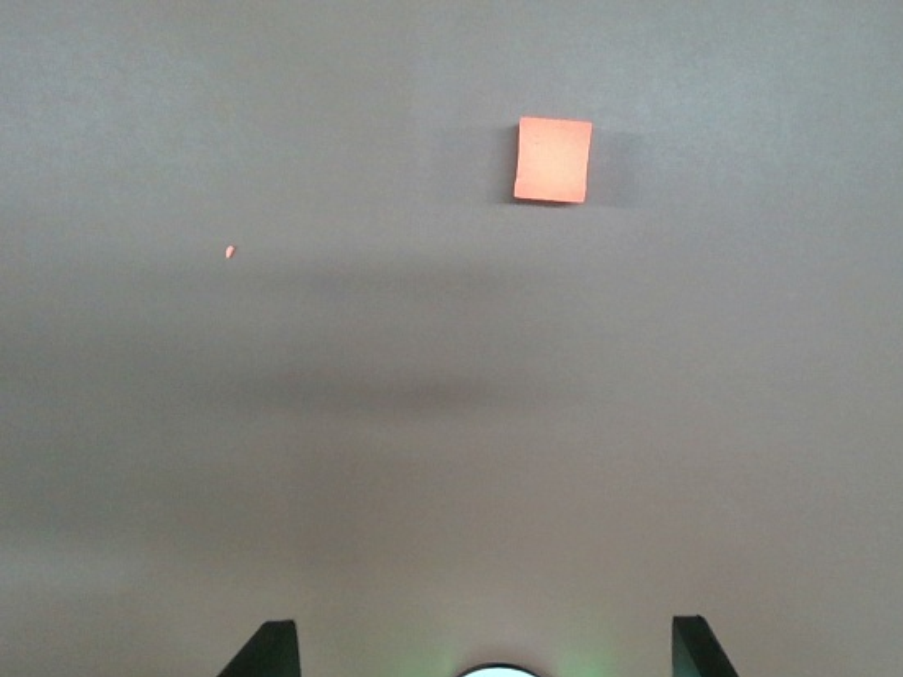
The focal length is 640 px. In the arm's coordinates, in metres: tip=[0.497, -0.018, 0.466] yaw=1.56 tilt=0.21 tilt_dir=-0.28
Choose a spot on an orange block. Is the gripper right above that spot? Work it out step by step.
Orange block: at (554, 146)
Going straight down, the gripper lands at: (539, 302)
Offset right in the picture ≈ 0.015 m
Offset up in the picture ≈ 0.140 m
Picture right, in the arm's axes = (cos(yaw), sin(yaw)) = (cos(1.56), sin(1.56)) = (0.011, 1.000)
Picture up, in the arm's axes = (-sin(yaw), cos(yaw)) = (-1.000, 0.011)
Move = offset right × picture right + offset up × picture up = 0.015 × (0.011, 1.000) + 0.140 × (-1.000, 0.011) = (-0.140, 0.017) m
New position = tip + move = (0.497, -0.018) + (-0.140, 0.017) = (0.357, -0.001) m
Distance to move = √((-0.140)² + 0.017²) = 0.141 m
Lined up (within 0.02 m)? 0.141 ≥ 0.02, so no
